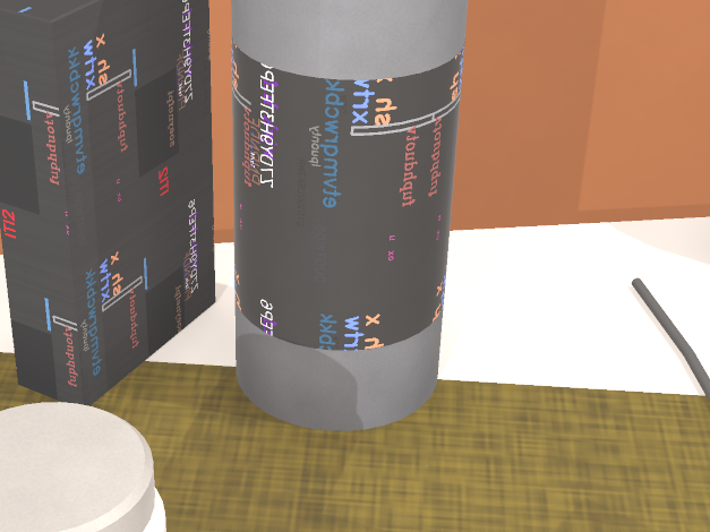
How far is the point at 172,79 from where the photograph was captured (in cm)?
55.5

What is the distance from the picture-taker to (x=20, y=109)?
504 mm

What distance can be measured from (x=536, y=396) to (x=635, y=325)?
3.10 inches

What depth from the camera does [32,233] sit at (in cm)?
53.1

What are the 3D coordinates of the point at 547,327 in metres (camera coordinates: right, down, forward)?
(0.089, 0.028, 0.633)

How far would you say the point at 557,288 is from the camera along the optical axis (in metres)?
0.66

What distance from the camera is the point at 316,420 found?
0.56 metres

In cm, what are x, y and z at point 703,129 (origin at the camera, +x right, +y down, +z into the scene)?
(25.6, -10.0, 101.0)

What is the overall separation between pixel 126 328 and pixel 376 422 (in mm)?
113

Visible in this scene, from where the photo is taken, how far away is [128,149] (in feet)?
1.77

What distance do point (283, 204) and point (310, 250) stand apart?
2.1 centimetres

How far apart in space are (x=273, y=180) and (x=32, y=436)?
0.595ft

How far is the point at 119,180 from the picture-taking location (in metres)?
0.54

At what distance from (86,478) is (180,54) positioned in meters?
0.26

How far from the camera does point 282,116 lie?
0.49 m

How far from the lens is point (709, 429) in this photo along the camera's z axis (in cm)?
57.0

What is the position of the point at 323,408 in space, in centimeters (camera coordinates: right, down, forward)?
(-1.3, 5.8, 55.5)

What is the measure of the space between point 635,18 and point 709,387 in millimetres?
432
